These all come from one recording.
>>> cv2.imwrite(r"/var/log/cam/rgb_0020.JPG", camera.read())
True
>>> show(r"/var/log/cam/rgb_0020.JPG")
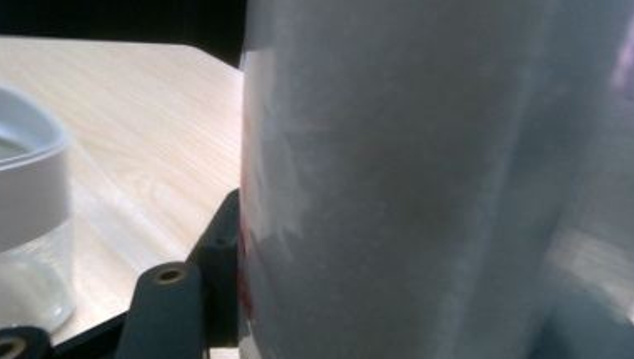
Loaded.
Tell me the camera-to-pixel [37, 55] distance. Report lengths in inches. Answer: Around 17.4 inches
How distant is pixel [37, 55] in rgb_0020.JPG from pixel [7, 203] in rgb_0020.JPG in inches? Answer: Around 17.0 inches
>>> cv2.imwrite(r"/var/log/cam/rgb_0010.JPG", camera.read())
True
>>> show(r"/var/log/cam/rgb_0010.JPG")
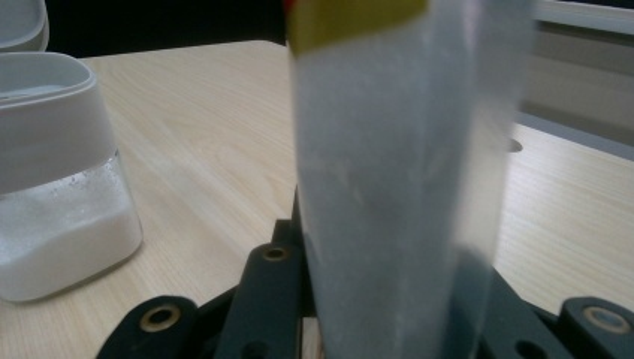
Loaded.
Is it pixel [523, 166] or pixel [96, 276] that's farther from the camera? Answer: Pixel [523, 166]
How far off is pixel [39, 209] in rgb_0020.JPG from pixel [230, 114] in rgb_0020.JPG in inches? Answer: Around 13.7 inches
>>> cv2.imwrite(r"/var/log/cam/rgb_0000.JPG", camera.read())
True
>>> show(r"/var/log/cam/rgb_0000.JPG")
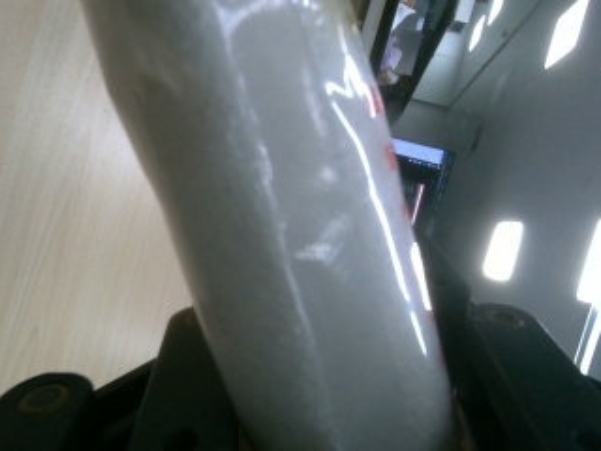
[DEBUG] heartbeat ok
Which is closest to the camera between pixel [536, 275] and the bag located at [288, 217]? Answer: The bag located at [288, 217]
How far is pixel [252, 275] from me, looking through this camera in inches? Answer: Around 2.2 inches
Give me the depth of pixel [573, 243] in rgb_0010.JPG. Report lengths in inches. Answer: Around 9.4 inches
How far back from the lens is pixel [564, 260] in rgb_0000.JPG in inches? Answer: Around 108.2 inches
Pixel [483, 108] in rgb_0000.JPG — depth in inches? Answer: Around 155.3 inches
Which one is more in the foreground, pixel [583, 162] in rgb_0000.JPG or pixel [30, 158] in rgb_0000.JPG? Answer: Pixel [30, 158] in rgb_0000.JPG
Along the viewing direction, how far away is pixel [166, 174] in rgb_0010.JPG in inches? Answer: Around 10.6 inches
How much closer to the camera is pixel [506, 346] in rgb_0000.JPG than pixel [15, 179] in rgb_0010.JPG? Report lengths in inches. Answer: 2.5 inches
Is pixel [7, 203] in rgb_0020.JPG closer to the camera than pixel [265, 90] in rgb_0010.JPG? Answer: Yes
